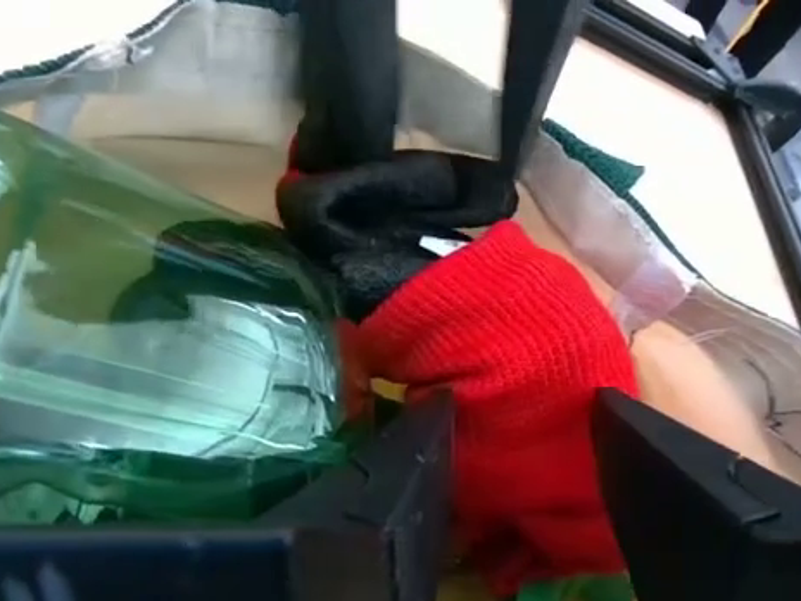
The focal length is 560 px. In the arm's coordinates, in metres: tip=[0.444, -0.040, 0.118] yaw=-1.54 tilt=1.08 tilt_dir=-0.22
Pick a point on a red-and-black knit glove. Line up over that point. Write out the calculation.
Red-and-black knit glove: pixel (508, 370)
Where the gripper would land: (522, 411)
Offset right in the picture ≈ -0.007 m
Offset up in the picture ≈ 0.004 m
Picture right, in the arm's axes = (cos(yaw), sin(yaw)) = (cos(-1.54), sin(-1.54)) = (0.031, -1.000)
Picture up, in the arm's axes = (-sin(yaw), cos(yaw)) = (1.000, 0.031)
Move = offset right × picture right + offset up × picture up = -0.007 × (0.031, -1.000) + 0.004 × (1.000, 0.031) = (0.004, 0.007) m
Target = tip + move = (0.444, -0.040) + (0.004, 0.007) = (0.448, -0.033) m
Length of the move = √(0.004² + 0.007²) = 0.008 m
Lined up before the move (within 0.02 m)? 0.008 < 0.02, so yes
